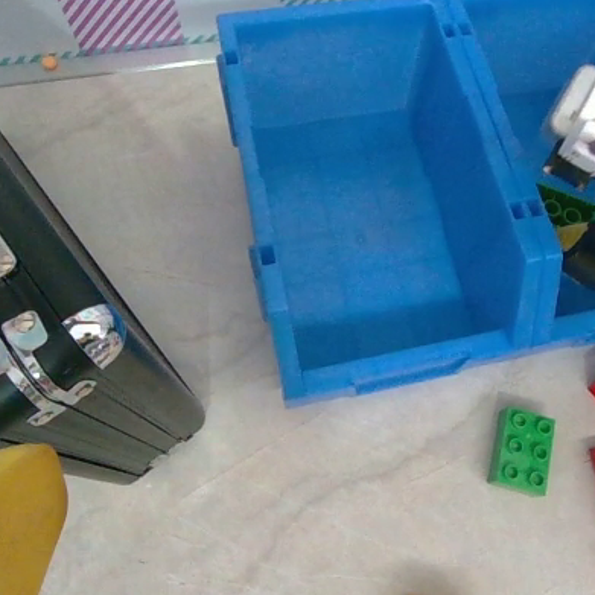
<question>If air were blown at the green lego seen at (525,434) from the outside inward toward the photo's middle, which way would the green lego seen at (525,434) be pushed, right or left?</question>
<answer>Left.</answer>
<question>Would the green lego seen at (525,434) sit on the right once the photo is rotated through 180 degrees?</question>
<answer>No.</answer>
